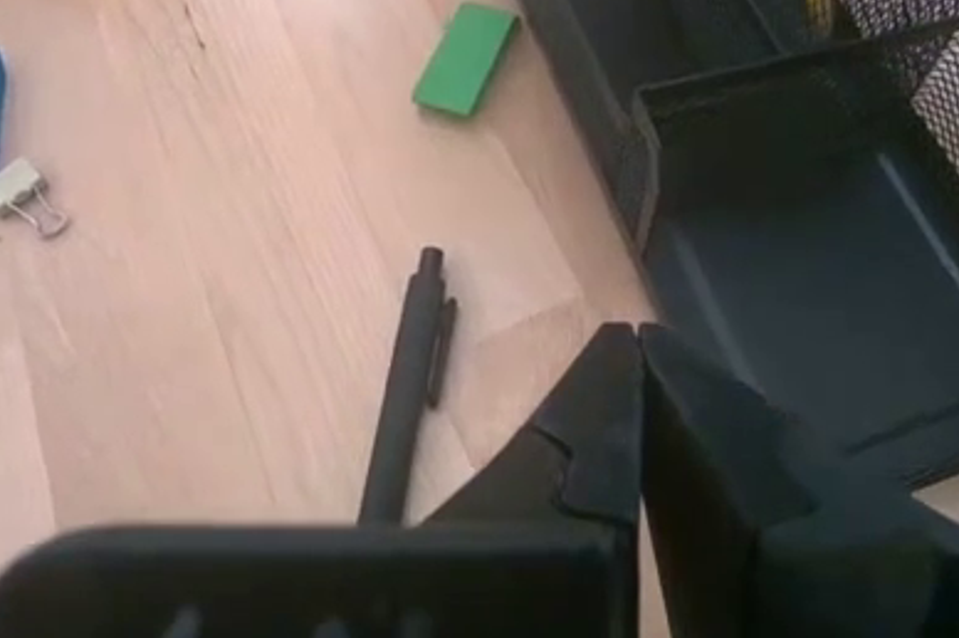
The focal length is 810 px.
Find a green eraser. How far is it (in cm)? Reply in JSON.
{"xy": [465, 55], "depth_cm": 25.9}
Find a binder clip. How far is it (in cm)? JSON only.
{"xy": [18, 196], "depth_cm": 22.7}
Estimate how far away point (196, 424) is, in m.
0.20
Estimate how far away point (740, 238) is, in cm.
23.6
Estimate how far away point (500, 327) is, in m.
0.22
